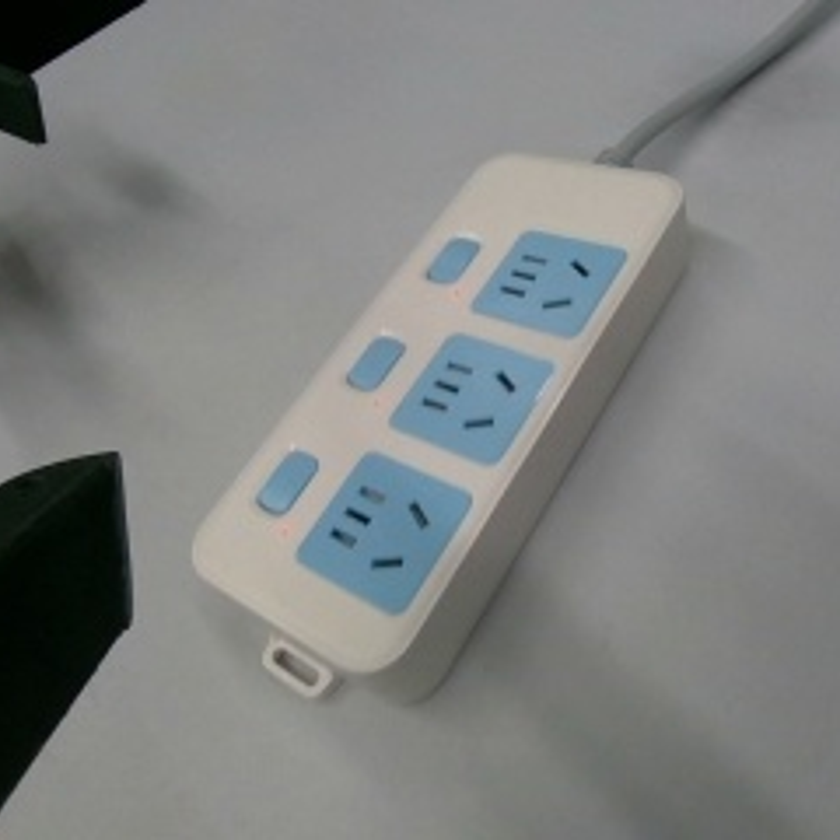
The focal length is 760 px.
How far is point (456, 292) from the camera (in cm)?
22.2
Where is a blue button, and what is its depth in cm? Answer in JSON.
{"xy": [295, 470], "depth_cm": 20.2}
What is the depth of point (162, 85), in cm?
43.4
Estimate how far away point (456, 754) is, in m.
0.18
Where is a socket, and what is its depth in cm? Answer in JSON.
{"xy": [439, 418], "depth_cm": 19.7}
